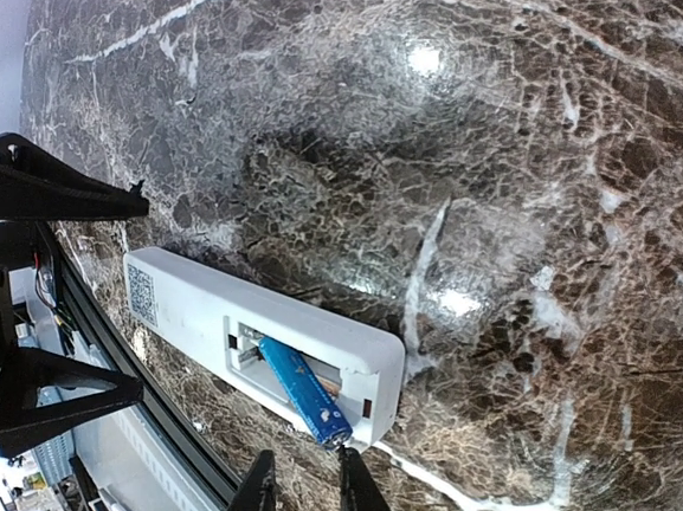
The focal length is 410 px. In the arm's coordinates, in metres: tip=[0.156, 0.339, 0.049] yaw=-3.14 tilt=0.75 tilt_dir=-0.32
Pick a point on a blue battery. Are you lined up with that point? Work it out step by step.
Blue battery: pixel (321, 413)
Spot straight below the gripper: (356, 428)
Offset right in the image ≈ -0.007 m
Offset up in the image ≈ 0.006 m
Image right, in the arm's axes = (cos(yaw), sin(yaw)) = (cos(-3.14), sin(-3.14)) = (-1.000, -0.002)
Image up, in the arm's axes = (-sin(yaw), cos(yaw)) = (0.002, -1.000)
Move = offset right × image right + offset up × image up = -0.007 × (-1.000, -0.002) + 0.006 × (0.002, -1.000) = (0.007, -0.006) m
Goal = tip + move = (0.156, 0.339) + (0.007, -0.006) = (0.163, 0.333) m
Distance to move = √(0.007² + (-0.006)²) = 0.009 m
Lined up (within 0.02 m)? 0.009 < 0.02, so yes
